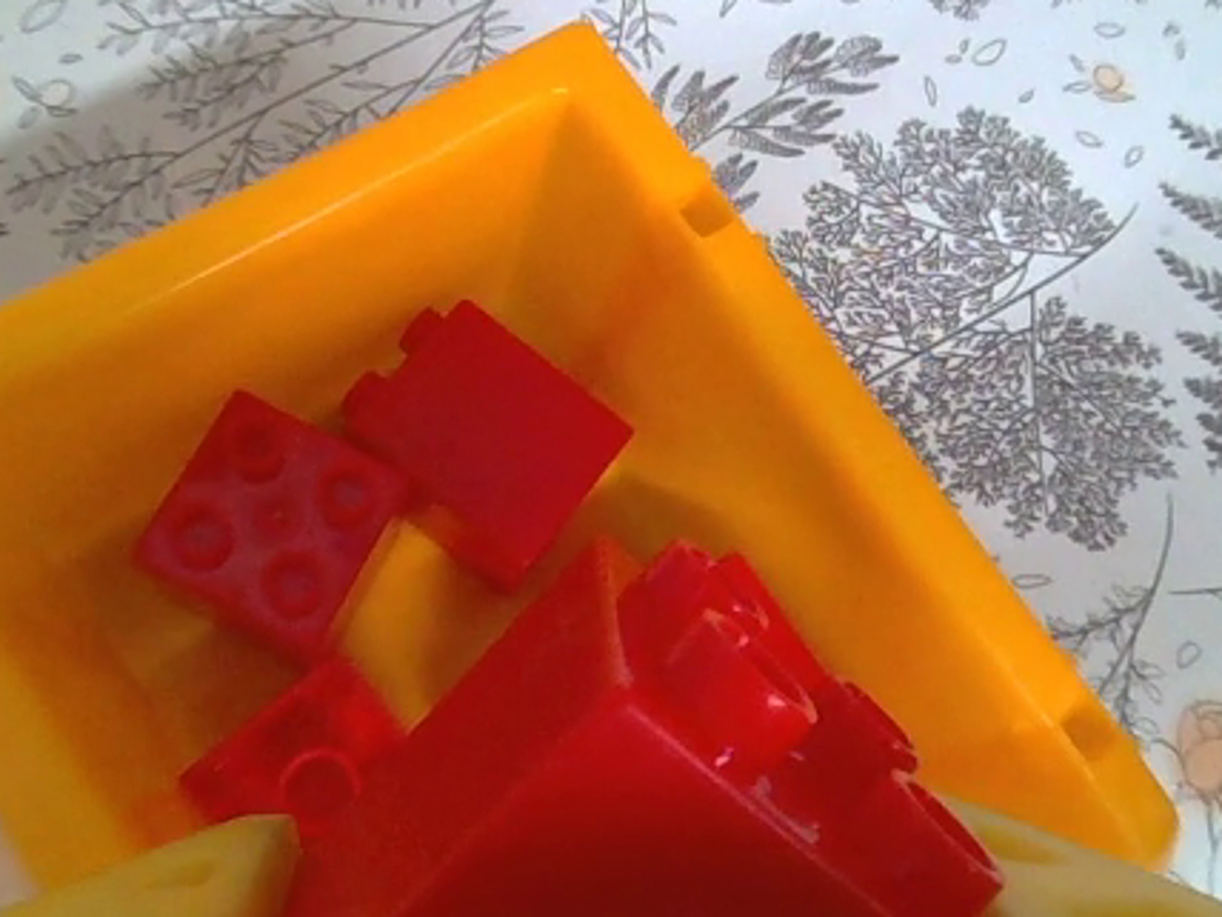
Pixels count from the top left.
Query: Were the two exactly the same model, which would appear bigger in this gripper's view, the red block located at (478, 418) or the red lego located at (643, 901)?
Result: the red lego
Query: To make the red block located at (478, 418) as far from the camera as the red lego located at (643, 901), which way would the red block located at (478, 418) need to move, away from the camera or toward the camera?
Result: toward the camera
